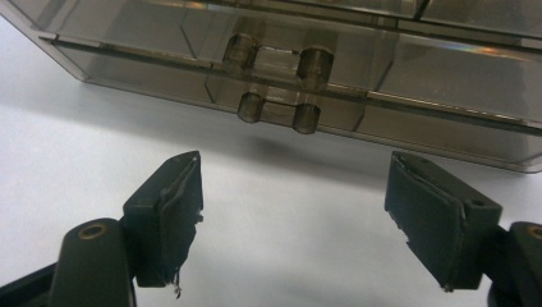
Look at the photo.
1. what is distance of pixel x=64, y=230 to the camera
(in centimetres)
13.0 cm
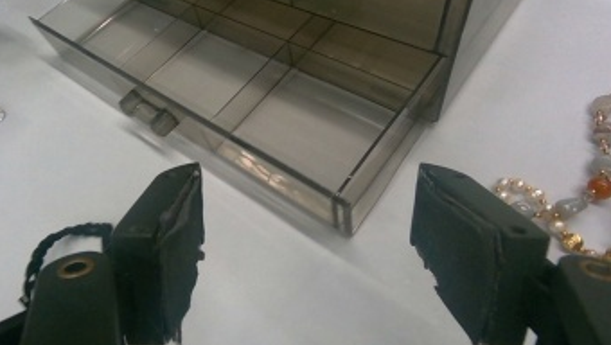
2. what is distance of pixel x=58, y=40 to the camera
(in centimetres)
21.6 cm
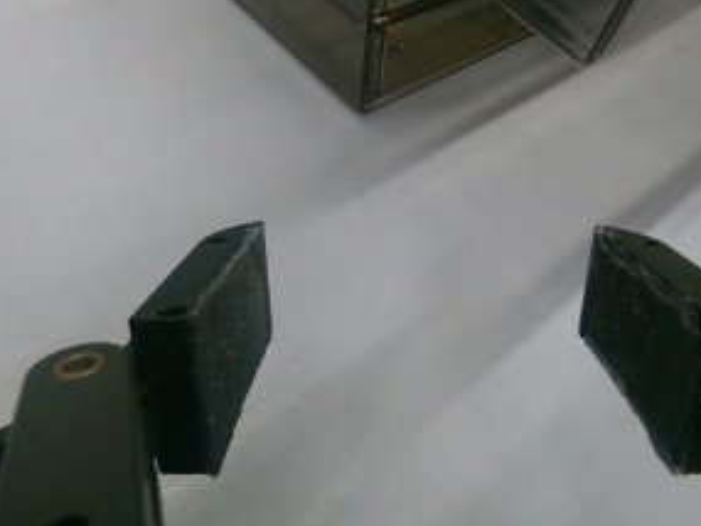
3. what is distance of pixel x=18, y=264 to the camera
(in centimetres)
15.9 cm
